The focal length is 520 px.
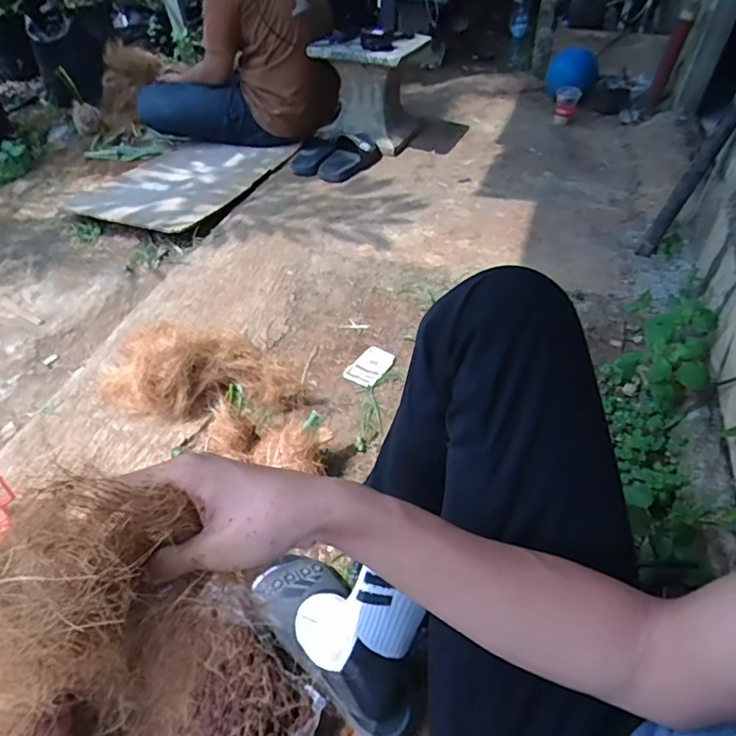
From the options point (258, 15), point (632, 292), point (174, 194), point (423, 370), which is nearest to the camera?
point (423, 370)

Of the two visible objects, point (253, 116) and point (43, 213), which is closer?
point (43, 213)

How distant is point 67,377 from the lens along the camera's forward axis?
104.9 centimetres

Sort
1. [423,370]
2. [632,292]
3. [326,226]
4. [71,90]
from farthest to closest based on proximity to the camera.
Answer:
[71,90] > [326,226] > [632,292] > [423,370]

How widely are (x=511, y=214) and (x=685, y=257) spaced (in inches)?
17.49

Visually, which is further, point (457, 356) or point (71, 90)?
point (71, 90)

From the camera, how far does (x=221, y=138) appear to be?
1.963 meters

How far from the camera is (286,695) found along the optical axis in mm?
591

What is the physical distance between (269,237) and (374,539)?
3.903 feet

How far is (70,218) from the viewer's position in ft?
4.977

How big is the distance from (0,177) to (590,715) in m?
2.155

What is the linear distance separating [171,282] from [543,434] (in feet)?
3.500

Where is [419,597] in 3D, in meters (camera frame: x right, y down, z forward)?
(0.036, 0.158, 0.359)

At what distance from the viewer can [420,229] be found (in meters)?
1.418

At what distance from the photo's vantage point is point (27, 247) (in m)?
1.460

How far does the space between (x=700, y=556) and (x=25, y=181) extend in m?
2.115

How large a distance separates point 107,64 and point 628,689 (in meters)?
2.888

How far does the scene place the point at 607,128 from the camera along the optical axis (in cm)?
182.0

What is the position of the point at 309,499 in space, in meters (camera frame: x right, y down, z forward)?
(-0.037, 0.083, 0.328)

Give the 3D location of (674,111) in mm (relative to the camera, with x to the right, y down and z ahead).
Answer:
(998, -836, 1693)

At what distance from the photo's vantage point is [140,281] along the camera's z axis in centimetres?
131.4

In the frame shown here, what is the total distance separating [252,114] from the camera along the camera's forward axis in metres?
1.923

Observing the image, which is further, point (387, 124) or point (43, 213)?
point (387, 124)
